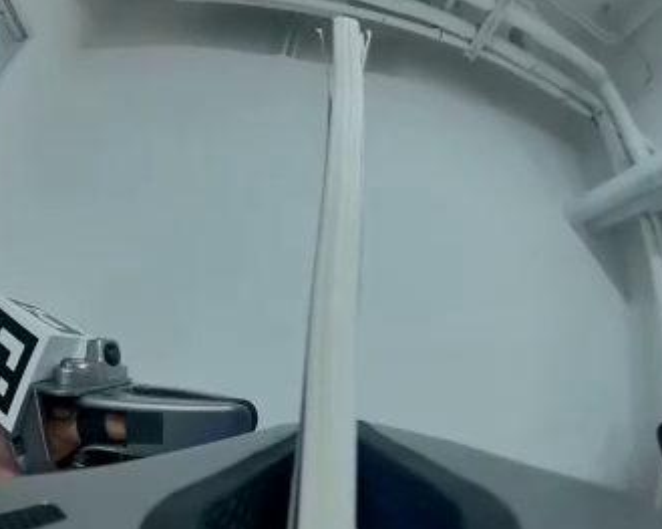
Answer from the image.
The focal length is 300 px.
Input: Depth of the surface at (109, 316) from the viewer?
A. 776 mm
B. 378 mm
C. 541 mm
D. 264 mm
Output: A.
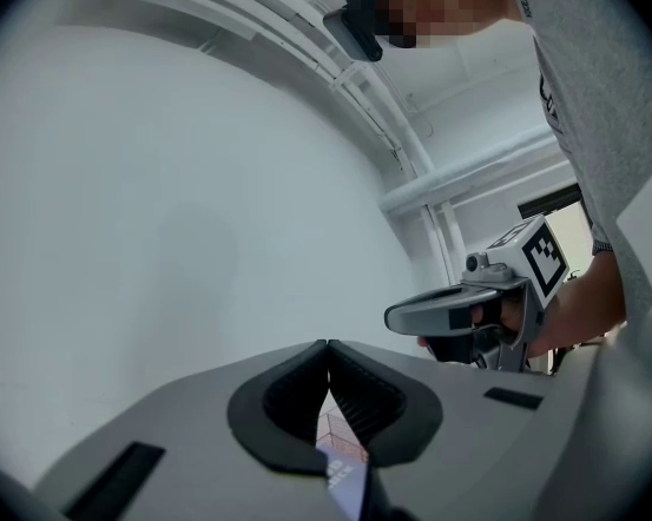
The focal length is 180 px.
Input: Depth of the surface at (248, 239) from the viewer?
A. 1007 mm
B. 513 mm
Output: B.
